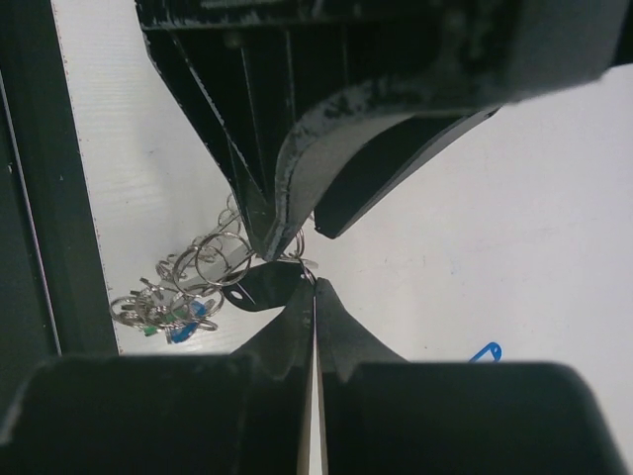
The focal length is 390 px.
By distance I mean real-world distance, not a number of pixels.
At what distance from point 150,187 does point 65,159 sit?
54 mm

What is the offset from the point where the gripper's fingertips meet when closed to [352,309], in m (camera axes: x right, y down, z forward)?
(0.032, 0.041, 0.190)

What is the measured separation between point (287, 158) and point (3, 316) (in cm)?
25.9

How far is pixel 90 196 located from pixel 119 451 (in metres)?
0.269

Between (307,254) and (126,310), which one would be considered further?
(307,254)

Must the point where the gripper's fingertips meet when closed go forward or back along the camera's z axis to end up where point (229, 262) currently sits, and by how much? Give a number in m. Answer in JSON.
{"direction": "forward", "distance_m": 0.141}

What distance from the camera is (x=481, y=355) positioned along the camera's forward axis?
403mm

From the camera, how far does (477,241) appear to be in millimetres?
393

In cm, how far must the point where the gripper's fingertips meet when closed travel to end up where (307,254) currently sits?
17.1

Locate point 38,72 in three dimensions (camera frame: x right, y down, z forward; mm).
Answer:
(-177, -108, 242)

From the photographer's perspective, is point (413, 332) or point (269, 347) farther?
point (413, 332)

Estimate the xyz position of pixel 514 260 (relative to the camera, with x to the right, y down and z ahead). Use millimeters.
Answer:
(213, 19, 416)

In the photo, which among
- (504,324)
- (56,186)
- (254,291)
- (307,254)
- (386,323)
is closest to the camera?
(56,186)

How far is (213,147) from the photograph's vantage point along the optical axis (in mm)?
118

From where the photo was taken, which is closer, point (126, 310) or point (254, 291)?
point (126, 310)

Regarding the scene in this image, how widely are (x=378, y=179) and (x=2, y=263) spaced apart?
9.76 inches

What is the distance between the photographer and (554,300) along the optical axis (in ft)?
1.458

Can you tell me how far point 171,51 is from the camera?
0.098 m

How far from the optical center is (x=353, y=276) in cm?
33.9

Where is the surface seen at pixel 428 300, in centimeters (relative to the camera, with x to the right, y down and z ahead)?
(10.7, 5.6, 37.3)

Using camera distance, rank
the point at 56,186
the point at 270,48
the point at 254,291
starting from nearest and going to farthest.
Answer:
the point at 270,48
the point at 56,186
the point at 254,291

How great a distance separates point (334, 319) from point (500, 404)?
0.073 meters

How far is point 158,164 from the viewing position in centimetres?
27.2

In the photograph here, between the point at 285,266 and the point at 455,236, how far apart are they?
0.179 meters

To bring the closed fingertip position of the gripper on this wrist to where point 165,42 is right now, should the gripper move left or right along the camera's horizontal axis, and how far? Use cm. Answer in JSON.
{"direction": "left", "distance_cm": 3.7}

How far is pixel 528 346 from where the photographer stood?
0.431m

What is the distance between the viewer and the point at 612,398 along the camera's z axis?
50.0cm
